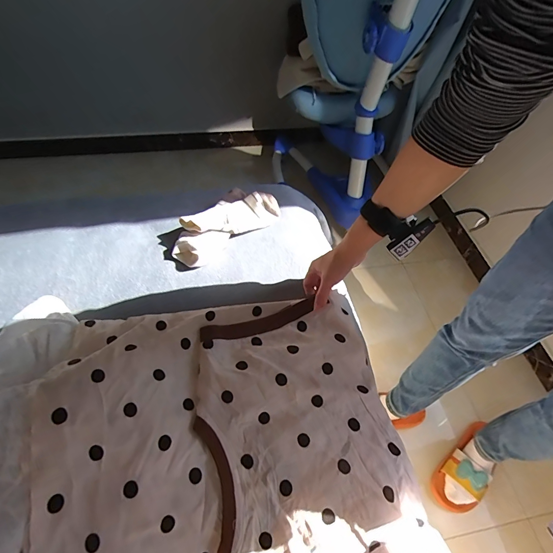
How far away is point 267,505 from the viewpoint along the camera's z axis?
41.4cm

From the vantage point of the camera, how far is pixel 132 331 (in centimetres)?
49.4

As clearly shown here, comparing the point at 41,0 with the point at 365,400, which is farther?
the point at 41,0

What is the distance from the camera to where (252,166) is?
1653 millimetres

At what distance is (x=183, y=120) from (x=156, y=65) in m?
0.366

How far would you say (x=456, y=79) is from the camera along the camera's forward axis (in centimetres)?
32.5

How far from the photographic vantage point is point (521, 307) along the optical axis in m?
0.536

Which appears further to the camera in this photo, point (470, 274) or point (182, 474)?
point (470, 274)

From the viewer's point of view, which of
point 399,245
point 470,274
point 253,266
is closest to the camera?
point 399,245

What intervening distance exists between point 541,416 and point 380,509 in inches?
18.15

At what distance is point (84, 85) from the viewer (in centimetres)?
107.4

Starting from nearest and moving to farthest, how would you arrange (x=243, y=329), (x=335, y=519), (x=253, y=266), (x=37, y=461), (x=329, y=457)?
(x=37, y=461), (x=335, y=519), (x=329, y=457), (x=243, y=329), (x=253, y=266)

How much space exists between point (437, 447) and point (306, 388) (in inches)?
37.19

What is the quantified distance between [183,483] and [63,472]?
13.4 cm

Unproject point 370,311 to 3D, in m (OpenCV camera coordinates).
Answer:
(0.325, 0.121, 1.169)

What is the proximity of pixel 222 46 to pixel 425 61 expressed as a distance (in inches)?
26.28

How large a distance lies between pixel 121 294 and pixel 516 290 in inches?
25.48

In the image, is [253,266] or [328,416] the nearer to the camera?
[328,416]

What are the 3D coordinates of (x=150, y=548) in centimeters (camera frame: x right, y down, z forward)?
(-14.0, 30.0, 37.4)

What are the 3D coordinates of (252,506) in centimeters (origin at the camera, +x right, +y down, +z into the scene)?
(-3.0, 27.9, 41.2)

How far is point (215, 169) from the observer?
1.620 m

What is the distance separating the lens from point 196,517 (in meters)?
0.398

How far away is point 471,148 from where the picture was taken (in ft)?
1.218
